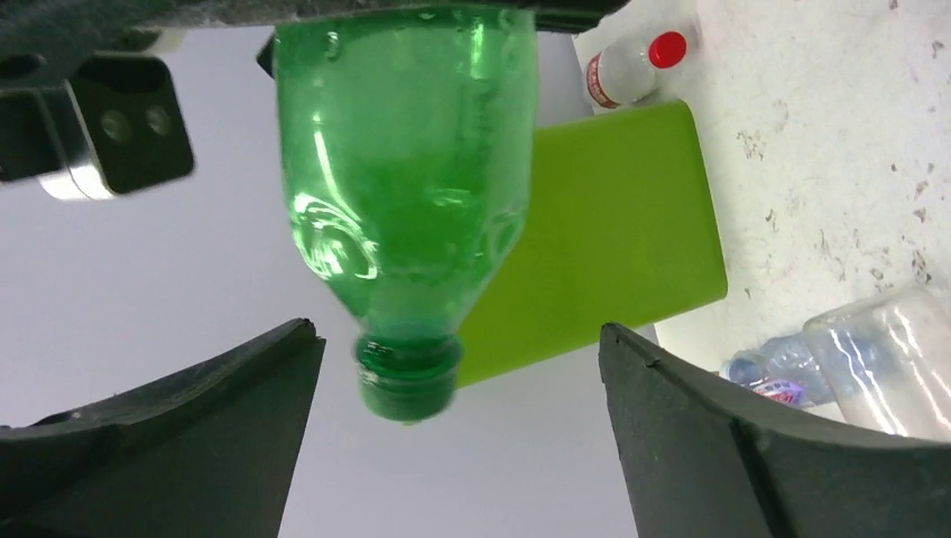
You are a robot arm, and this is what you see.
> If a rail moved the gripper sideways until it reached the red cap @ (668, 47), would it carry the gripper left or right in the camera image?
right
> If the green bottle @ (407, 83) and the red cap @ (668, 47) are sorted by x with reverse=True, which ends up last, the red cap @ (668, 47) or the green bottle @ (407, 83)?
the green bottle
